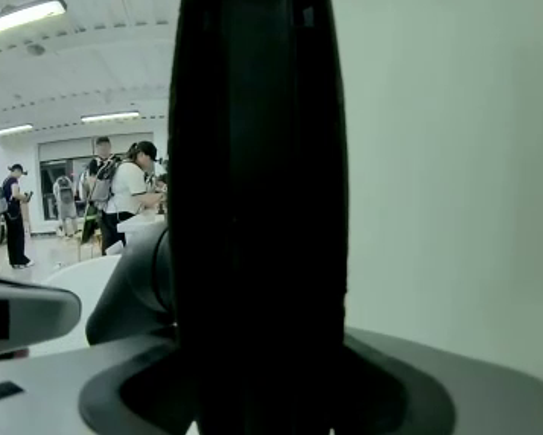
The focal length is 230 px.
By my estimate, the nozzle at (x=257, y=215) is 6.7 cm from the camera.
Of the surface at (x=282, y=76) and the surface at (x=161, y=19), the one farther from the camera is the surface at (x=161, y=19).
Straight-line distance, the surface at (x=231, y=75) to the surface at (x=282, y=76): 1.5 cm.
The surface at (x=92, y=35) sits 176.3 cm from the camera.
Going straight from the surface at (x=251, y=87) to the nozzle at (x=257, y=215) covers 3.8 cm.
The camera's distance to the surface at (x=251, y=87) comes out to 6.2 cm.
Measured point to point, the surface at (x=212, y=26) and the surface at (x=289, y=90) are 3.3 cm apart.
The distance between the lens and the surface at (x=212, y=26) is 5.8 cm.
